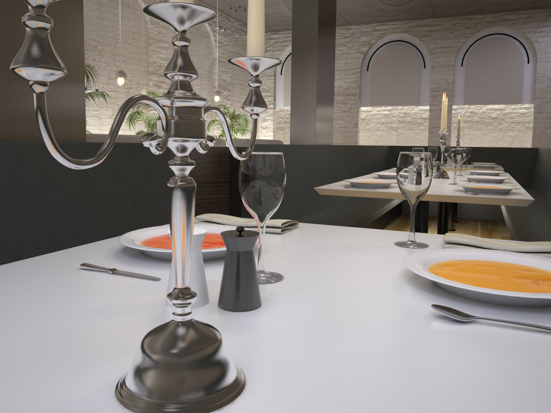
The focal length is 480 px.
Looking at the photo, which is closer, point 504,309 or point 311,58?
point 504,309

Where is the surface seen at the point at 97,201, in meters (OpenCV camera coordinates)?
(-0.65, 0.05, 1.75)

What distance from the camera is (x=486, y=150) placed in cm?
678

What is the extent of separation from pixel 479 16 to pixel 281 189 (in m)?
11.1

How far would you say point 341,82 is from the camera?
1166cm

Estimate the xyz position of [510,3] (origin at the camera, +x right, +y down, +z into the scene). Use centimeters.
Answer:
(468, -365, 950)

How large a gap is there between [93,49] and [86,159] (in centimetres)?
739

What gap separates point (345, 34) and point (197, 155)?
385 inches

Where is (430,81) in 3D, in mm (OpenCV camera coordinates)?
(3532, -2392, 10847)

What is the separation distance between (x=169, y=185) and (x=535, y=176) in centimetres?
705

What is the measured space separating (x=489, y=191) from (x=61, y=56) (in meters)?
2.18

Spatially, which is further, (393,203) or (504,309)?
(393,203)

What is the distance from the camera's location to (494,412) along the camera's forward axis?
1.45ft

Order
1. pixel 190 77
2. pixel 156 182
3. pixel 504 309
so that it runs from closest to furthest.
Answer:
pixel 190 77 < pixel 504 309 < pixel 156 182

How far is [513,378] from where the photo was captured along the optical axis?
51 cm

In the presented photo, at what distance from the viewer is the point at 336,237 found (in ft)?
4.12

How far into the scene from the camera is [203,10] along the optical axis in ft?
1.43

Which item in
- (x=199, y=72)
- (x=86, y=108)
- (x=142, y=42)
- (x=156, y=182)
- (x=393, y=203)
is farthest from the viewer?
(x=199, y=72)

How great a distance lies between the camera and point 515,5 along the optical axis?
9640 mm

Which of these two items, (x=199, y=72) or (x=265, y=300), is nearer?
(x=265, y=300)

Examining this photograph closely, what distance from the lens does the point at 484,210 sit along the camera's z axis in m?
6.58

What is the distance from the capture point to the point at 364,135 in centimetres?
1303

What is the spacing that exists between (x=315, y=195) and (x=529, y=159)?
4.09 metres
